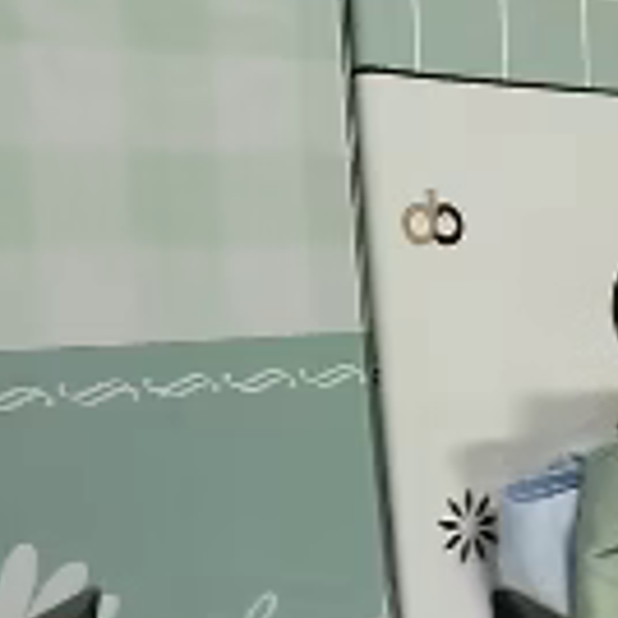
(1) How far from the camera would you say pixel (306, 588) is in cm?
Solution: Seen from the camera, pixel (306, 588) lies at a depth of 47.8 centimeters.
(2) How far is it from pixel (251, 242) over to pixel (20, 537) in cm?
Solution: Going straight from pixel (251, 242) to pixel (20, 537) covers 16.3 centimeters.
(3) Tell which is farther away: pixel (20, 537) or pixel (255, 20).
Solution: Ranking pixel (20, 537) and pixel (255, 20) by depth, the farther comes out as pixel (255, 20).
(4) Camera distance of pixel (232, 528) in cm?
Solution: The camera sees pixel (232, 528) at a depth of 46.2 centimeters.
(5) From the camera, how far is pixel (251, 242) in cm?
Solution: Pixel (251, 242) has a depth from the camera of 47.9 centimeters.
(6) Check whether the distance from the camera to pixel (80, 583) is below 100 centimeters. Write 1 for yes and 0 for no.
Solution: 1
